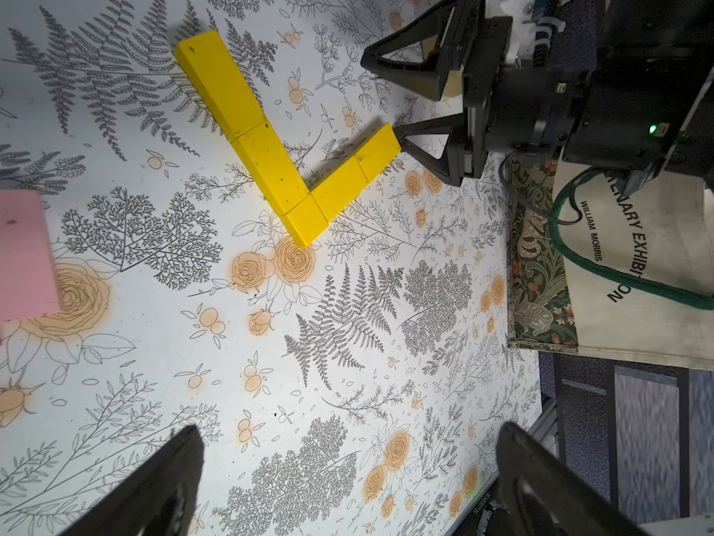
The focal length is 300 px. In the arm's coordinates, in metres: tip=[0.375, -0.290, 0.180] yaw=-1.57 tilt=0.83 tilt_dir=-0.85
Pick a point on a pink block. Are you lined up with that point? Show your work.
Pink block: pixel (0, 224)
Spot straight below the gripper: (208, 350)
Gap right in the image ~ -0.098 m
Gap up in the image ~ 0.072 m
Image right, in the arm's axes = (cos(yaw), sin(yaw)) = (cos(-1.57), sin(-1.57)) = (0.001, -1.000)
Image up, in the arm's axes = (-sin(yaw), cos(yaw)) = (1.000, 0.001)
Move = gap right * image right + gap up * image up = -0.098 * (0.001, -1.000) + 0.072 * (1.000, 0.001) = (0.072, 0.098) m
New position = tip + move = (0.375, -0.290) + (0.072, 0.098) = (0.447, -0.192) m
Distance to move = sqrt(0.072**2 + 0.098**2) = 0.122 m
Lined up (within 0.02 m)? 0.122 >= 0.02, so no
